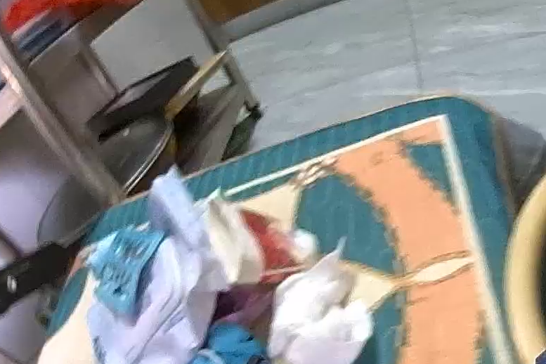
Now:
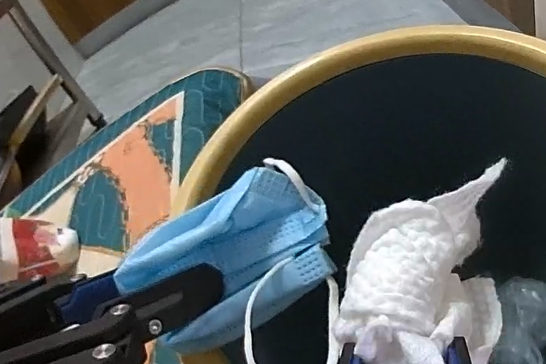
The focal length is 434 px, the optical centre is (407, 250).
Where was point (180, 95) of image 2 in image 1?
[439, 119]
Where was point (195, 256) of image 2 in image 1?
moved
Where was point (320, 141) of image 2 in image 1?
out of view
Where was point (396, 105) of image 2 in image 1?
out of view
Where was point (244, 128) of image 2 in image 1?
out of view
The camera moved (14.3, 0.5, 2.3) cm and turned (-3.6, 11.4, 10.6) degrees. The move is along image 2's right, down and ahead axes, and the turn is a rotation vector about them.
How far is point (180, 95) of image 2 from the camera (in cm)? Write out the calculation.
Same point in image 1: (439, 119)
Lens distortion: too large to triangulate
Depth by eye ≈ 34.6 cm
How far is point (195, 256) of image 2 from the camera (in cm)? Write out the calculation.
Same point in image 1: it moved, so can't triangulate
Depth by eye ≈ 14.1 cm
